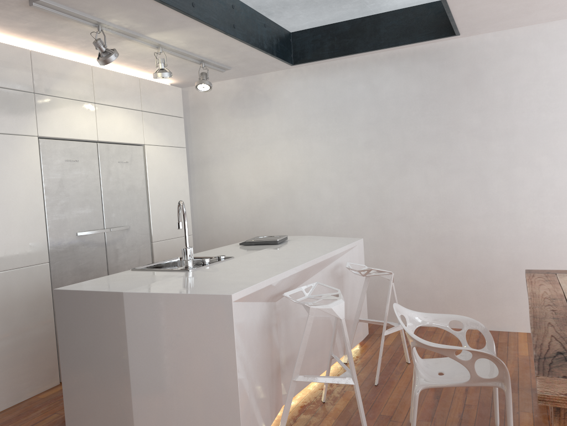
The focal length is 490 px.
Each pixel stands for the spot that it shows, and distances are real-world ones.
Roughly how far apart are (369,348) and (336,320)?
128 cm

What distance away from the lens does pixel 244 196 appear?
5172 mm

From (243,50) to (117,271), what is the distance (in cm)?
216

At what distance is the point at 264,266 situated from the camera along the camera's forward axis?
9.53ft

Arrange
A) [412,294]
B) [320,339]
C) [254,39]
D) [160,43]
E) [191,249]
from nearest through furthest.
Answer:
1. [191,249]
2. [320,339]
3. [160,43]
4. [254,39]
5. [412,294]

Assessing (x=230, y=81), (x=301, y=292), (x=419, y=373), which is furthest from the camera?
(x=230, y=81)

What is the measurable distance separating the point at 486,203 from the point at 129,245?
10.2ft

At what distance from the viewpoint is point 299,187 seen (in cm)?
489

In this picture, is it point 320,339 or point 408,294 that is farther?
point 408,294

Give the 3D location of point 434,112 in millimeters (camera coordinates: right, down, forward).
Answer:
(1324, -879, 4293)

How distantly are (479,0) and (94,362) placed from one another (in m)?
3.24

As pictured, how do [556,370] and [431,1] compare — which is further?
[431,1]

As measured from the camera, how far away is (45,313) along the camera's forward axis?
354cm

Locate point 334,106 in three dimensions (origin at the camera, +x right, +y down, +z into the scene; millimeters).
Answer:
(483, -1011, 4680)

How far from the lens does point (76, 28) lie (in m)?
3.32

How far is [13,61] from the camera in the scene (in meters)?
3.39

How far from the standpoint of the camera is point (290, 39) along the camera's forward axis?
4.66m

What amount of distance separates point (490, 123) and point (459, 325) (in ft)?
5.80

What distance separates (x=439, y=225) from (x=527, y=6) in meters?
1.83

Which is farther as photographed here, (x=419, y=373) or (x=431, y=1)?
(x=431, y=1)

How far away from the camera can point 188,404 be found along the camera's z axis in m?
2.28

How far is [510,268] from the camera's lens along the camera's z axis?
4125mm

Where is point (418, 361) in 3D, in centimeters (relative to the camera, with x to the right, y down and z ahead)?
(68, 75, 249)
